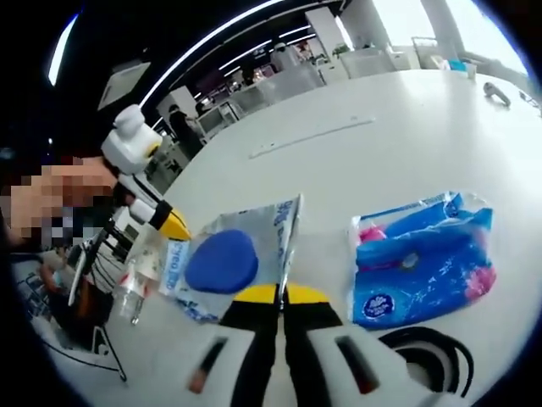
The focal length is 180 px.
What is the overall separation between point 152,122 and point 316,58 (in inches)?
206.84

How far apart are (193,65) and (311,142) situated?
5638 mm

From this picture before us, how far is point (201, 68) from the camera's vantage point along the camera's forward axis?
373.5cm

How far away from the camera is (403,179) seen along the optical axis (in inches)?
6.79

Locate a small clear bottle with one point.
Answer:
(135, 284)

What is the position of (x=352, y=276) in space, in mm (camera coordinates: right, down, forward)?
(63, 61, 134)

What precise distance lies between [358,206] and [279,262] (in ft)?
0.355

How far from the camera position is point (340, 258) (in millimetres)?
151

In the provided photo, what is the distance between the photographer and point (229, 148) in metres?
0.569

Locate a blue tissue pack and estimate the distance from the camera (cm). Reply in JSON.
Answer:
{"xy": [423, 263], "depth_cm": 9.6}

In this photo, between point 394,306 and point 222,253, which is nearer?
point 394,306

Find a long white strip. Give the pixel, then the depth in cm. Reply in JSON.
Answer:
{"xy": [312, 137], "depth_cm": 34.5}

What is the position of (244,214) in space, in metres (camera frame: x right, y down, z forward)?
(-0.039, 0.009, 0.199)

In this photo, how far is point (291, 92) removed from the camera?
1.191 m

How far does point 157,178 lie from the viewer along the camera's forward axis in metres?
4.185

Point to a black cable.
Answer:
(423,356)

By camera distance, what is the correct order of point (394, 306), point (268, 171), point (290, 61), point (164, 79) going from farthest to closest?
point (164, 79)
point (290, 61)
point (268, 171)
point (394, 306)

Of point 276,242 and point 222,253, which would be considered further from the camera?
point 222,253

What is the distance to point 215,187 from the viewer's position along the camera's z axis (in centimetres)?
39.2

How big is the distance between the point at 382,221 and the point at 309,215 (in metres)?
0.084

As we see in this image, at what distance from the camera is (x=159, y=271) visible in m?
0.226
